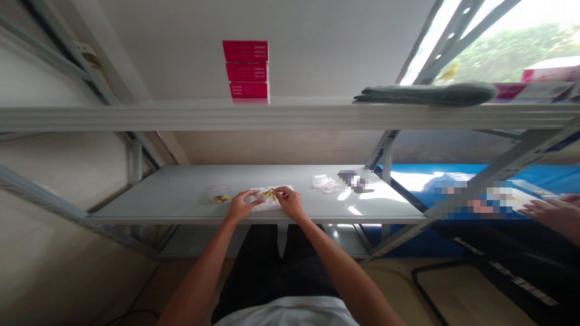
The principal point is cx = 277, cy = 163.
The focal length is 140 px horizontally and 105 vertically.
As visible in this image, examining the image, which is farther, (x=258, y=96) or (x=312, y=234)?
(x=258, y=96)

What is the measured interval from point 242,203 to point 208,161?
0.768 metres

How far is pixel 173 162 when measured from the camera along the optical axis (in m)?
0.945

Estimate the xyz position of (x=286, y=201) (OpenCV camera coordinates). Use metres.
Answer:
(0.029, 0.156, 0.449)

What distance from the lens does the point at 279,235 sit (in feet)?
1.959

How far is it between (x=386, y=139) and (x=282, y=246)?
2.463ft

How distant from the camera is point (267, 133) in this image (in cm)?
93.2

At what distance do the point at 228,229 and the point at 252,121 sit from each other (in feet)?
2.451

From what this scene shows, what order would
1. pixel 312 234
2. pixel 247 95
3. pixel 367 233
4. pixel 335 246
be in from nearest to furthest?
pixel 335 246 < pixel 312 234 < pixel 247 95 < pixel 367 233

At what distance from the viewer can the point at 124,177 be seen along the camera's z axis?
0.673 meters

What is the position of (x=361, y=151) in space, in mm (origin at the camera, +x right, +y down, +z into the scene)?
(625, -119, 1074)

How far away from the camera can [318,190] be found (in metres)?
0.586

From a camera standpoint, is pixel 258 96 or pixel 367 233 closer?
pixel 258 96

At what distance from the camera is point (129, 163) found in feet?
2.265

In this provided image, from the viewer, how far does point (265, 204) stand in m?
0.514

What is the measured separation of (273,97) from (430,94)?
0.696 m

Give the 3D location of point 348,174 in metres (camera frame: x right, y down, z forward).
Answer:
(0.324, 0.065, 0.659)

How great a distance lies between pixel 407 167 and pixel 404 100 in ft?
2.358

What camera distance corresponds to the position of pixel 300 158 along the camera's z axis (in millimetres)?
1099

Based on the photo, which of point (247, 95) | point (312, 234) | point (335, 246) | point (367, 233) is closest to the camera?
point (335, 246)

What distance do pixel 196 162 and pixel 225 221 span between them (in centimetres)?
82.3

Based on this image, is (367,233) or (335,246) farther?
(367,233)

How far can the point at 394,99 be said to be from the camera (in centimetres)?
24.0
